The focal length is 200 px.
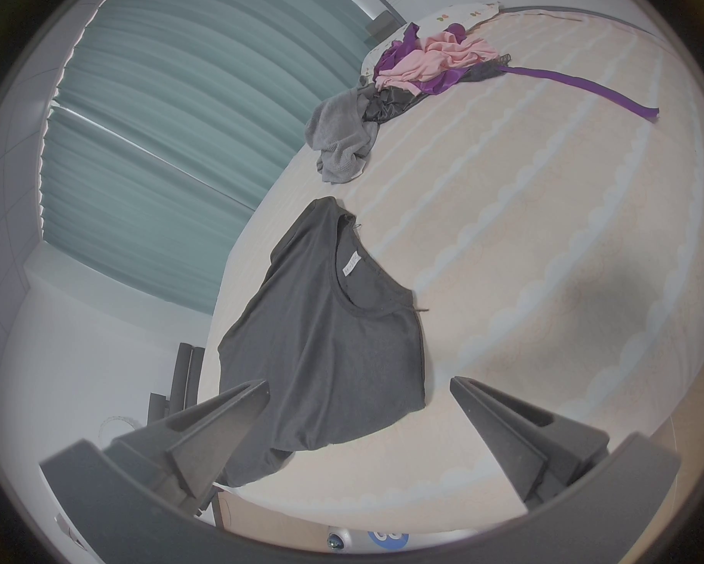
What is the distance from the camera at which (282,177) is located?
103.0 cm

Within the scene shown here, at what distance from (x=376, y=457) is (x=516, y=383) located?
131mm

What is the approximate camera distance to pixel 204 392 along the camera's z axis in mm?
647

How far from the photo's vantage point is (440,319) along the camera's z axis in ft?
0.509

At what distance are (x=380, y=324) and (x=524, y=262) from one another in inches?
5.41

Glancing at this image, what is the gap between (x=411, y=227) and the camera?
0.703 feet

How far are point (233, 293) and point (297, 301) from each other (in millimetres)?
580

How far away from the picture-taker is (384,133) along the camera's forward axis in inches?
13.90

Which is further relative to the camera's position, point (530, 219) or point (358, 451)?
point (358, 451)

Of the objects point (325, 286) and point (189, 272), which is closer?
point (325, 286)

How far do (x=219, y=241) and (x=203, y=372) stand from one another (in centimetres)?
131.6

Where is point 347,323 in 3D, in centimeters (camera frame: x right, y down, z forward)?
(-0.5, 4.7, 22.6)

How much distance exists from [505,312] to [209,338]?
119.6 cm

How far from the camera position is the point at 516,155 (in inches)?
5.63

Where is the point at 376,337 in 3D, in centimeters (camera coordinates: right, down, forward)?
(2.4, 5.4, 19.1)

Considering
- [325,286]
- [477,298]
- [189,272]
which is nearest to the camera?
[477,298]

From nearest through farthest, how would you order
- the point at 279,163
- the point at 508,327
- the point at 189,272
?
1. the point at 508,327
2. the point at 279,163
3. the point at 189,272

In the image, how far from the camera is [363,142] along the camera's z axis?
35.5 centimetres

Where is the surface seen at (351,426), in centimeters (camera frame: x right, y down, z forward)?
(-0.1, 14.1, 17.0)

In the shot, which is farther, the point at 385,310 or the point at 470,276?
the point at 385,310

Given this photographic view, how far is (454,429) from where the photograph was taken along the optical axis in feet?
0.369

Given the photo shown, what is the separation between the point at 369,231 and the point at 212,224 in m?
1.836

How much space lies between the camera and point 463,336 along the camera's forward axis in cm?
13.6
